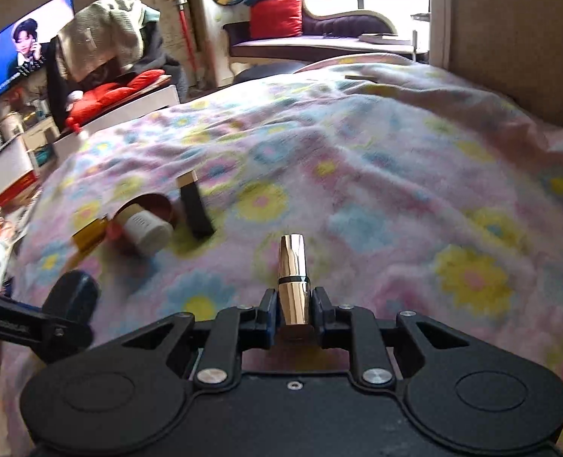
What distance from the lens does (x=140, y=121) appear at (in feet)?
1.924

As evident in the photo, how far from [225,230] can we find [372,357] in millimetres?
187

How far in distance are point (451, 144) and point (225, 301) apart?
0.997ft

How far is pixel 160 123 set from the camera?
564mm

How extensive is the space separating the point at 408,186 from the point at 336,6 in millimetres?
2146

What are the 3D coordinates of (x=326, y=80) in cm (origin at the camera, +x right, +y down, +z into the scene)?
(10.0, -33.9, 57.7)

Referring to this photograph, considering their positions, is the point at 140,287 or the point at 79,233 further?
the point at 79,233

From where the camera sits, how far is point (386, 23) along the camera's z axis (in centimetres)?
130.4

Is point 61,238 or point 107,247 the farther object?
point 61,238

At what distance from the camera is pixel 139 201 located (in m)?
0.269

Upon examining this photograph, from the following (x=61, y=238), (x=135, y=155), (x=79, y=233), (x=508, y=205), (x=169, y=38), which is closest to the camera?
(x=508, y=205)

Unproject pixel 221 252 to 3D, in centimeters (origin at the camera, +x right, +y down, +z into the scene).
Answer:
(-4.7, 1.9, 21.6)

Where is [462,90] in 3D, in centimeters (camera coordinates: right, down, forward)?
(29.6, -23.0, 35.4)

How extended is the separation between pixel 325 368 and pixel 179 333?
8.5 centimetres

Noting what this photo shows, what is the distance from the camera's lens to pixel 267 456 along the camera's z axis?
3.6 cm

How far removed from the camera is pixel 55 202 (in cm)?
35.9

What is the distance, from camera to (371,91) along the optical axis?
1.491 feet

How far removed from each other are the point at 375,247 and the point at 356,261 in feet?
0.057

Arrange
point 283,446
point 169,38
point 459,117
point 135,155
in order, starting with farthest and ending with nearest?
point 169,38 > point 135,155 > point 459,117 > point 283,446

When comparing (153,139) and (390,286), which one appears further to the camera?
(153,139)

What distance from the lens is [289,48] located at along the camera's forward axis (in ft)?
4.614

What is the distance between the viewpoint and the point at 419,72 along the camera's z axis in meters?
0.530

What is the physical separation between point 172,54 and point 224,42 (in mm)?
498
